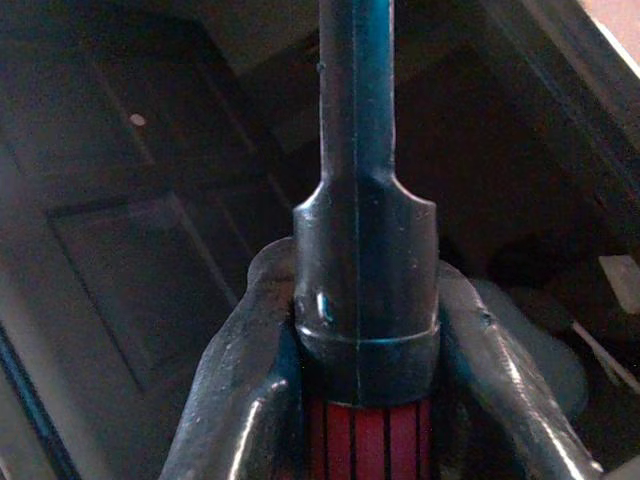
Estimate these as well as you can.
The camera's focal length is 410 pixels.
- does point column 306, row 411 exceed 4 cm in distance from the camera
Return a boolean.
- True
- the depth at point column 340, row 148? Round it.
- 6 cm
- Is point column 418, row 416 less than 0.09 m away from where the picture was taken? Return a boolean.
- True
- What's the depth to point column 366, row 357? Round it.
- 6 cm
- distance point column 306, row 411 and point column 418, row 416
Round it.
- 2 cm
